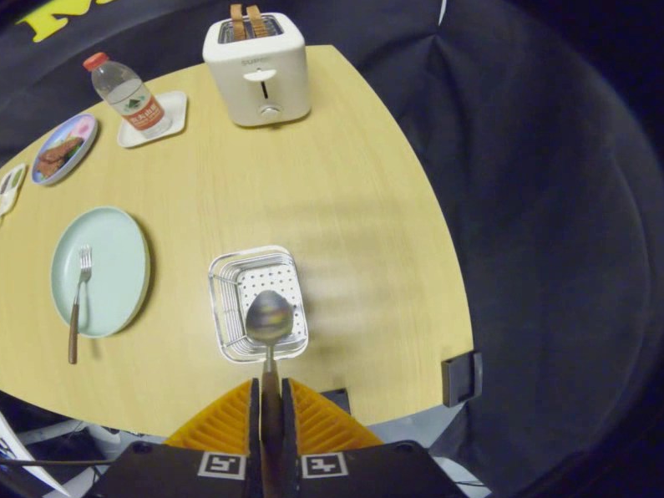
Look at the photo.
### closer to camera: the plate at (119, 243) or the spot at (141, 158)?
the plate at (119, 243)

### What's the camera's distance to the spot at (304, 122)?
~0.388m

### In this picture, how far from the camera is the spot at (279, 292)?
~0.305m

### Quick one: the spot at (205, 166) or the spot at (226, 333), which is farther out from the camera?
the spot at (205, 166)

### Give me the depth of the spot at (306, 136).
~0.380m

### What's the depth to the spot at (139, 94)?
~0.246m

